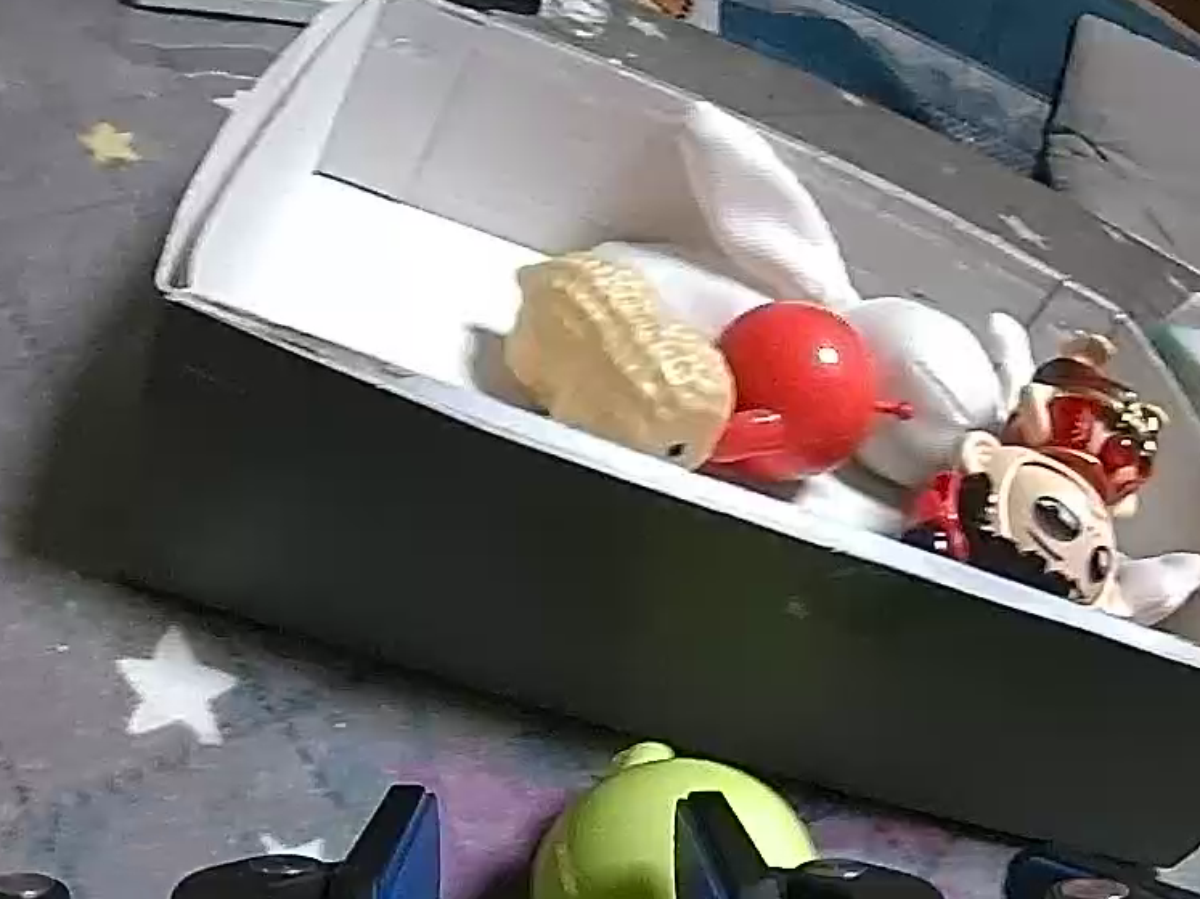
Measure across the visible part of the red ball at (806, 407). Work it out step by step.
Actual size ≈ 4.8 cm
Opposite edges: (799, 480), (818, 305)
Size in the image = √((818 − 799)² + (480 − 305)²) = 176 px
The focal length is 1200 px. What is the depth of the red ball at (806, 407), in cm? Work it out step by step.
Depth = focal length × actual size / size in the image = 1200 × 4.8 / 176 = 32.7 cm
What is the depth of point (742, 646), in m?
0.229
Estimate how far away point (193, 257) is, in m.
0.195
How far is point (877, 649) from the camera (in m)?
0.228
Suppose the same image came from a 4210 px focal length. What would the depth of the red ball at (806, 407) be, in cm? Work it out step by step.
Depth = focal length × actual size / size in the image = 4210 × 4.8 / 176 = 114.8 cm
